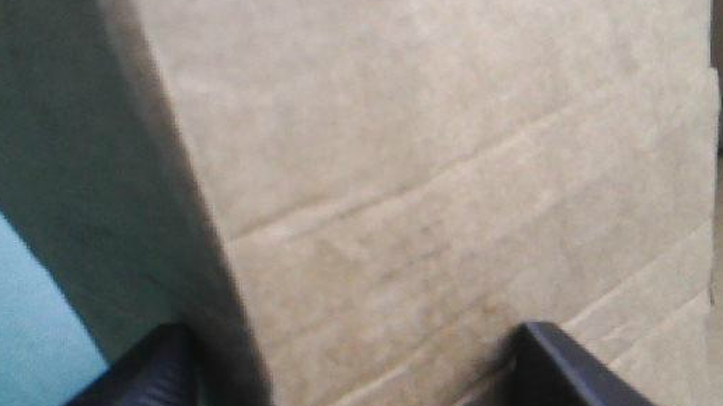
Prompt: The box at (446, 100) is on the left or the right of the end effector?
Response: right

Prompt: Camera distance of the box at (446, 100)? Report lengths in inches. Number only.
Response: 4

